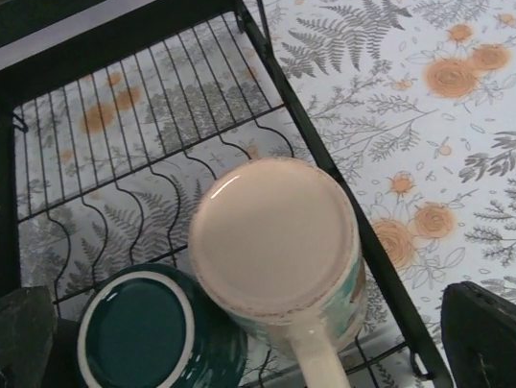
If this photo were rotated 180 degrees, which would then sit nearer the bottom edge, the dark green cup near (x=159, y=339) or the beige cup near (x=278, y=265)?
The beige cup.

If the beige cup near (x=278, y=265) is dragged toward the dark green cup near (x=159, y=339), which side of the beige cup near (x=278, y=265) leads, left or right?
Left.

Gripper yanks the dark green cup near (x=159, y=339) sideways, camera view: which way does it go, right or left?
Right.

